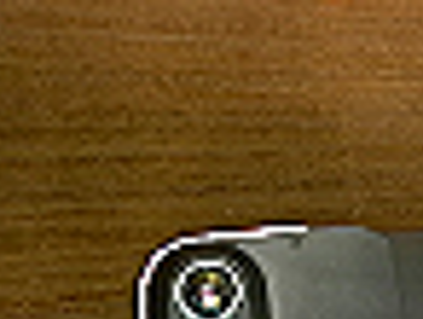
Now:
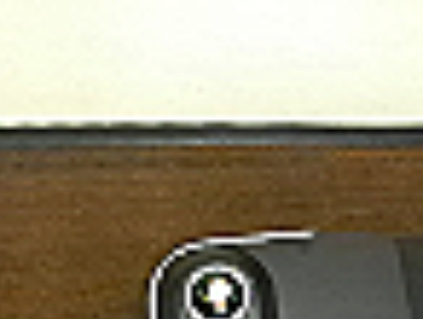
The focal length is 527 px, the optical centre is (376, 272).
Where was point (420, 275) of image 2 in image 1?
[414, 271]
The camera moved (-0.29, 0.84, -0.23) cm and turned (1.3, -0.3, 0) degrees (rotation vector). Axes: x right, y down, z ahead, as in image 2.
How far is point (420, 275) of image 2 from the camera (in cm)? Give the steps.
Match in image 1: (414, 271)
Lens distortion: small
Corrected for the turn = (414, 271) rotated by (-1.3, 0.3, 0) degrees = (417, 283)
Shift in y = 283 - 275 = 8 px, too small to triangulate
Depth by eye ≈ 56.0 cm
